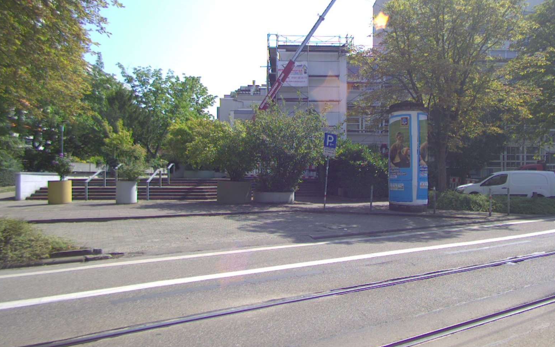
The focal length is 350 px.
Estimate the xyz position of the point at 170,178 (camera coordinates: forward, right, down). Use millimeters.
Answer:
(21850, -6449, 307)

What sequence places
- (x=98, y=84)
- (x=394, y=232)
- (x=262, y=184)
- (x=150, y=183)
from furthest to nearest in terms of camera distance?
1. (x=98, y=84)
2. (x=150, y=183)
3. (x=262, y=184)
4. (x=394, y=232)

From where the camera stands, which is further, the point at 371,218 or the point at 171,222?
the point at 371,218

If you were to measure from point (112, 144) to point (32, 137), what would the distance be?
14.8m

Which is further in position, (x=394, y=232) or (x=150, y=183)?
(x=150, y=183)

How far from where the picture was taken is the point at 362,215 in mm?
12948

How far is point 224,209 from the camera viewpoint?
1379 centimetres

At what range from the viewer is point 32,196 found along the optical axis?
60.4 ft

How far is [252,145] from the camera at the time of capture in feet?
52.7

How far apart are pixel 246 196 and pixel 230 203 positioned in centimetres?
86

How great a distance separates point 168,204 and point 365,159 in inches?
409

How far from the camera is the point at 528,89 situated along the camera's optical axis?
14178 mm

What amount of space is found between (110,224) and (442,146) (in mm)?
13724

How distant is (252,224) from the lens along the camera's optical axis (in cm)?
1094

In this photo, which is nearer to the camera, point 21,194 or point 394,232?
point 394,232

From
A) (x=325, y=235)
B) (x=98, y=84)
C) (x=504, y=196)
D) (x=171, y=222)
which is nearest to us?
(x=325, y=235)

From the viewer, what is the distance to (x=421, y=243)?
804 centimetres

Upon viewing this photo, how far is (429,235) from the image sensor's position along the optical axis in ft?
29.8

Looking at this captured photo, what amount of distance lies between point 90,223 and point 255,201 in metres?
7.48

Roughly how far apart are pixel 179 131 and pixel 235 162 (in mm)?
9649

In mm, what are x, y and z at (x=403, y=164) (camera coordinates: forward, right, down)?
(13673, 4991, -331)

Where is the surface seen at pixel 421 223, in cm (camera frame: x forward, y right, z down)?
(1093, 457, 153)

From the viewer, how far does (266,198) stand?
55.9 feet
